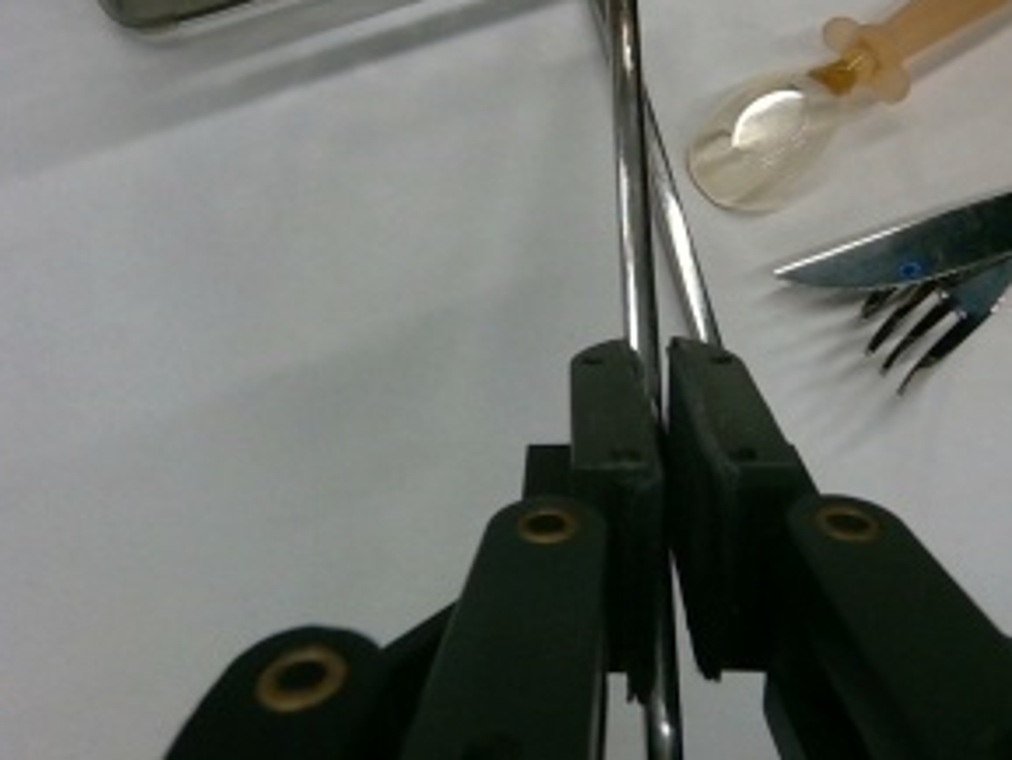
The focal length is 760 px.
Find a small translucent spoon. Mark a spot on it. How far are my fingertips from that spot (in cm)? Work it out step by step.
Where the fingertips would meet: pixel (652, 401), depth ≈ 11.4 cm
Small translucent spoon: pixel (765, 134), depth ≈ 19.4 cm
Forward = object depth − fingertip depth = 19.4 − 11.4 = 8.0 cm
Right of the fingertips ≈ 3.6 cm
Down from the fingertips ≈ -6.3 cm
Straight-line distance = √(forward² + right² + down²) = √(8.0² + 3.6² + (-6.3)²) = 10.8 cm
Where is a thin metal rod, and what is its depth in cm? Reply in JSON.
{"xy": [674, 229], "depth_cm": 18.4}
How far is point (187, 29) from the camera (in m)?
0.18
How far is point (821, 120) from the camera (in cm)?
19.2
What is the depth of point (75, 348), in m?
0.16
